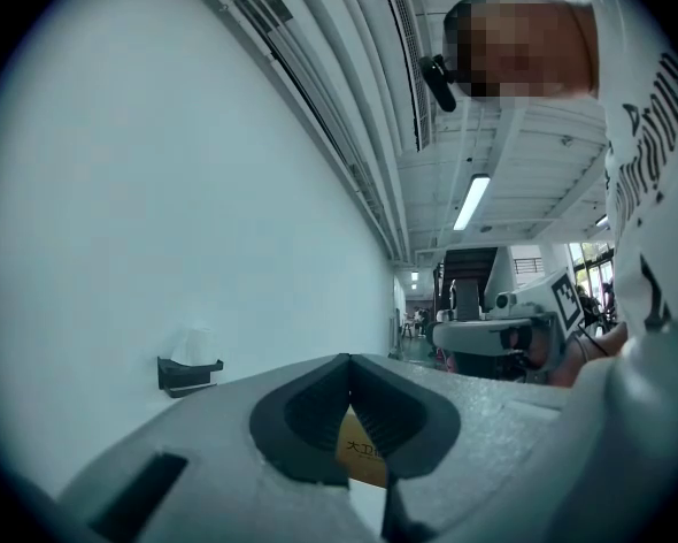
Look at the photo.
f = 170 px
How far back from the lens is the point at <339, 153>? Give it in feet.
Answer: 4.2
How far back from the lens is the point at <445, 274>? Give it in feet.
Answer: 12.5
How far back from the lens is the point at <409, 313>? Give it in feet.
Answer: 15.2
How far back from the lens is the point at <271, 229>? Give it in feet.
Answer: 2.5
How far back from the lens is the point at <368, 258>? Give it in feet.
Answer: 7.4
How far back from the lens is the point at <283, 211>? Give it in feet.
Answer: 2.8
